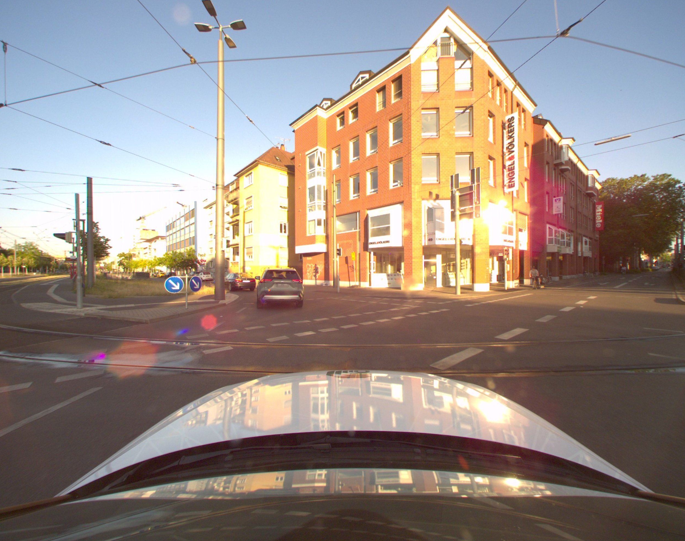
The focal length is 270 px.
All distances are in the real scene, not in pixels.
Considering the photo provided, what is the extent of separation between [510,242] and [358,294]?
12614 mm

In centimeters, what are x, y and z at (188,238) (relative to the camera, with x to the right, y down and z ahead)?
(-3817, -799, 6626)

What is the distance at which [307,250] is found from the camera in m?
26.8

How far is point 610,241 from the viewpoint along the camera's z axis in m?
54.3

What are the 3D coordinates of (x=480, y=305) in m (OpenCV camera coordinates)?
(5.90, 1.46, 11.31)

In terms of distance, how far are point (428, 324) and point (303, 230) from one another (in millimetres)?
21676

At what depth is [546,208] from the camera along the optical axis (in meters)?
27.9

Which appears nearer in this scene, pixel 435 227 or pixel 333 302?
pixel 333 302

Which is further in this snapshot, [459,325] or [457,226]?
[457,226]

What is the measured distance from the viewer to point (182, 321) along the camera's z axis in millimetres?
7844

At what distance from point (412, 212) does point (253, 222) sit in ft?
74.4

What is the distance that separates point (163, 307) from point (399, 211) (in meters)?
15.8

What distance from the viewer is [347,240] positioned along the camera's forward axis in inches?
943

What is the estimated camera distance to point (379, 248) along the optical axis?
72.3 feet

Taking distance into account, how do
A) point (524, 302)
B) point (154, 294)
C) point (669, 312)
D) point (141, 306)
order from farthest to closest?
1. point (154, 294)
2. point (524, 302)
3. point (141, 306)
4. point (669, 312)

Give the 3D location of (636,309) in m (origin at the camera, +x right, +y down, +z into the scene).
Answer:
(10.47, 1.36, 9.36)

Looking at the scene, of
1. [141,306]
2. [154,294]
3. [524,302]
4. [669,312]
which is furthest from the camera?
[154,294]

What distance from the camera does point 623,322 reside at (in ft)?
23.5

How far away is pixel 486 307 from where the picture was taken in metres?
10.6

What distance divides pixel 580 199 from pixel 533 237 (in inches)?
927

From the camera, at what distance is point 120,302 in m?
12.7

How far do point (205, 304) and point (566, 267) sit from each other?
42042mm

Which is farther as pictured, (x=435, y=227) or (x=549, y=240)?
(x=549, y=240)
